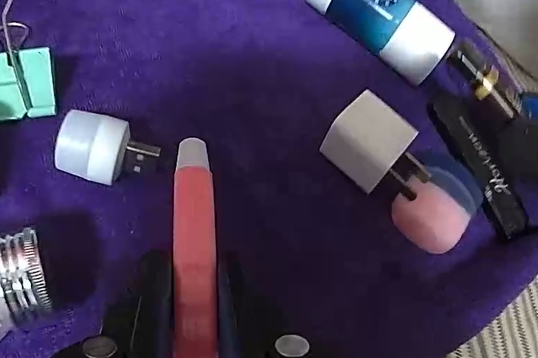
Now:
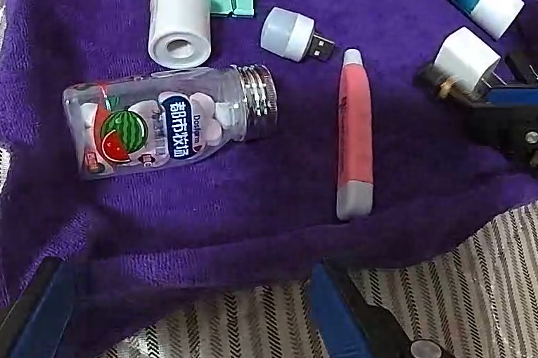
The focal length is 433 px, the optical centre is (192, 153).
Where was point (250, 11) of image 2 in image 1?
[50, 109]
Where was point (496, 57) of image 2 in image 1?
[411, 133]
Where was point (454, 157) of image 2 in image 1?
[347, 286]
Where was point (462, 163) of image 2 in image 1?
[359, 292]
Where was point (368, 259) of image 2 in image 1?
out of view
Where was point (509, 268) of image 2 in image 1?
out of view
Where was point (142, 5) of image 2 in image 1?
out of view
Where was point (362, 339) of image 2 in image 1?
on the gripper
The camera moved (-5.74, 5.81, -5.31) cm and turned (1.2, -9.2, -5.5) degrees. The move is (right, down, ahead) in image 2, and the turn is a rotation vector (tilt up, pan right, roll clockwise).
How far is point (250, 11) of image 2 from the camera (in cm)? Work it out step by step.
Match in image 1: (50, 109)
Lens distortion: too large to triangulate
Depth by eye: about 22.0 cm
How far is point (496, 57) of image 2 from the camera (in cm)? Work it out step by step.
Match in image 1: (411, 133)
Lens distortion: too large to triangulate
Depth by eye: about 19.1 cm
